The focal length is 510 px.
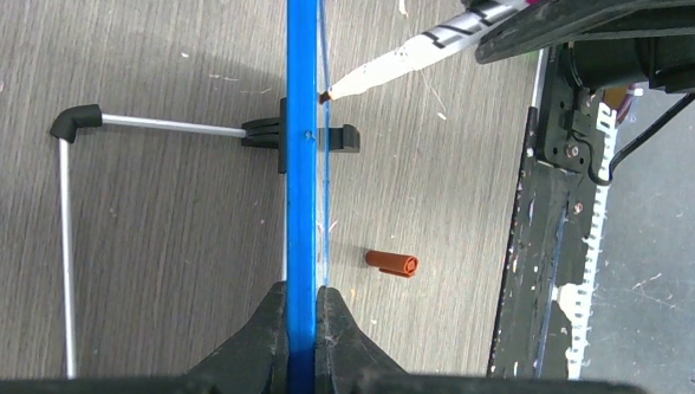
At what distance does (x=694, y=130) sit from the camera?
0.612 meters

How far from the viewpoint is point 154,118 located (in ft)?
0.878

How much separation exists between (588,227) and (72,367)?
17.58 inches

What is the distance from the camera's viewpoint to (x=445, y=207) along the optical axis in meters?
0.393

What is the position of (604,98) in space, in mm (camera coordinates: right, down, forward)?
(241, -91, 506)

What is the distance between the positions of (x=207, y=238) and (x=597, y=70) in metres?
0.351

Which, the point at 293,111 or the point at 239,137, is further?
the point at 239,137

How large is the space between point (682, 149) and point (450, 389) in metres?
0.673

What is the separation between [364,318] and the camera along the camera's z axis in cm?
35.1

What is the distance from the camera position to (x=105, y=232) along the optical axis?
25.4 cm

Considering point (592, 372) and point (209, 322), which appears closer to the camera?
point (209, 322)

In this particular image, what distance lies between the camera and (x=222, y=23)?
0.951 ft

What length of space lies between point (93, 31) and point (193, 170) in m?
0.085

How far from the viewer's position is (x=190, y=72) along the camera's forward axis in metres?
0.280

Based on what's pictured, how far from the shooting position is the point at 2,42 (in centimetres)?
22.8

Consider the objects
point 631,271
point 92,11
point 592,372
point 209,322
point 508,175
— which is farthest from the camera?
point 631,271

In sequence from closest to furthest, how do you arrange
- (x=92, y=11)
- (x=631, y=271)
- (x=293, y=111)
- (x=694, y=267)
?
(x=293, y=111) < (x=92, y=11) < (x=631, y=271) < (x=694, y=267)

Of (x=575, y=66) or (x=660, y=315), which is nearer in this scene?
(x=575, y=66)

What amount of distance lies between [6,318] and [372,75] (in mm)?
205

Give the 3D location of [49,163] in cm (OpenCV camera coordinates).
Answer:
(-14.5, -1.6, 23.9)

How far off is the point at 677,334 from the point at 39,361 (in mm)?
654

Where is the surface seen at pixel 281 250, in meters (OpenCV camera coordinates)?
(-0.041, 0.033, 0.313)

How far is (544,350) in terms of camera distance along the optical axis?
46.4 cm
